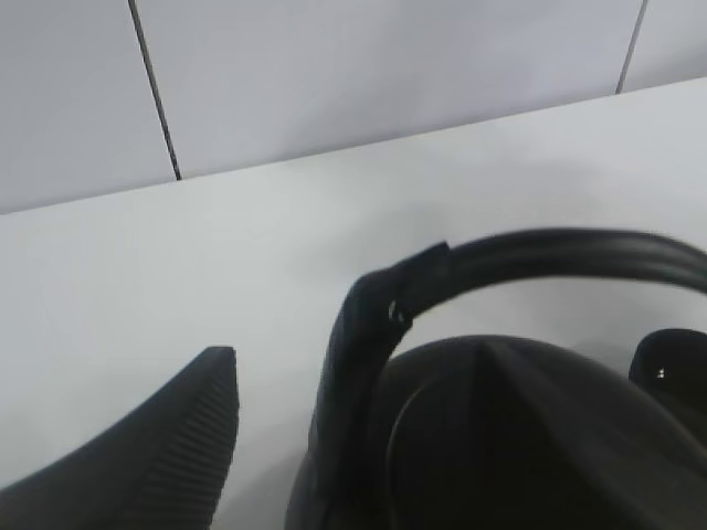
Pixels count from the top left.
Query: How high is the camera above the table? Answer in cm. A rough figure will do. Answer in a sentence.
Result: The camera is 22 cm above the table.
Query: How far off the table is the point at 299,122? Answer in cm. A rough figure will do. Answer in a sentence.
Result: Measured up from the table, the point at 299,122 is at 3 cm.
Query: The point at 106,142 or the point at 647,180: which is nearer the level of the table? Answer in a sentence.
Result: Of the point at 106,142 and the point at 647,180, the point at 647,180 is lower.
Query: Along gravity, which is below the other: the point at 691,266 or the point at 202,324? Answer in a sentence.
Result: The one that's lower is the point at 202,324.
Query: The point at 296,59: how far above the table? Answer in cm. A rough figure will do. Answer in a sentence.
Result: The point at 296,59 is 8 cm above the table.
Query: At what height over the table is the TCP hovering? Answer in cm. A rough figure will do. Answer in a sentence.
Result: The tool tip's height over the table is 12 cm.
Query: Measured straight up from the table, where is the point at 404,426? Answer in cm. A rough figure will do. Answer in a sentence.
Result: The point at 404,426 is 8 cm above the table.
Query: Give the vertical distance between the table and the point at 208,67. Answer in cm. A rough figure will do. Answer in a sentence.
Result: The point at 208,67 is 8 cm above the table.
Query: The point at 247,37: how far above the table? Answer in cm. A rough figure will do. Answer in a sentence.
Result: The point at 247,37 is 10 cm above the table.
